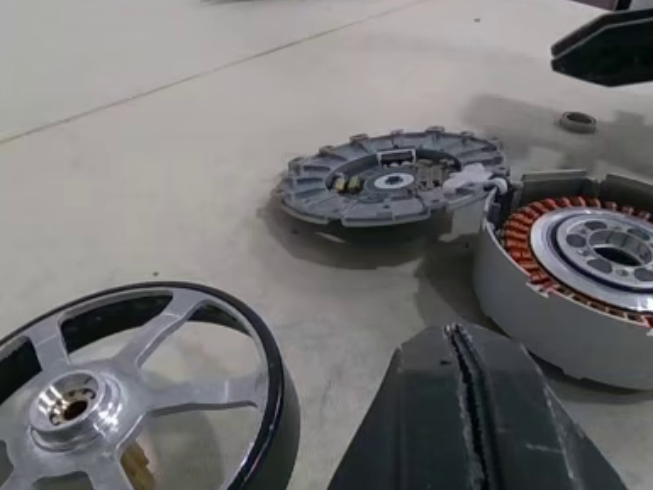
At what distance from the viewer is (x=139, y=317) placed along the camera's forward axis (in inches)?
6.39

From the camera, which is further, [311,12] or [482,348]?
[311,12]

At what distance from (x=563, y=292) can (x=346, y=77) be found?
0.771 feet

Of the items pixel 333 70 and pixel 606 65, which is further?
pixel 333 70

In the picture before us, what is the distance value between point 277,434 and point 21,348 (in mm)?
71

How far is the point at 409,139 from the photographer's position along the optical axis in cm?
28.5

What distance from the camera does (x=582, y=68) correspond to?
0.31 m

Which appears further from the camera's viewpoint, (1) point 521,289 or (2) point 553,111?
(2) point 553,111

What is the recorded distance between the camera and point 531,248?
214 millimetres

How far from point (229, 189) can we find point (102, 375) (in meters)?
0.15

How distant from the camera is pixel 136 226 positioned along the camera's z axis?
9.96 inches

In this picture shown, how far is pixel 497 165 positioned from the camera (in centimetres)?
25.0

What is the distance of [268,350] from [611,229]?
0.14 m

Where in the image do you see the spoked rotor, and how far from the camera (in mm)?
[87, 467], 125 mm

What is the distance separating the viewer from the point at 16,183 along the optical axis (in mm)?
272

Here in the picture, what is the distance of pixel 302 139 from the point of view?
1.056 feet

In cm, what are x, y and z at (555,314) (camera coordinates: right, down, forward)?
(6.6, 2.0, 18.7)

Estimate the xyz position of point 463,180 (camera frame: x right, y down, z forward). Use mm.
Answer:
(50, -23, 242)
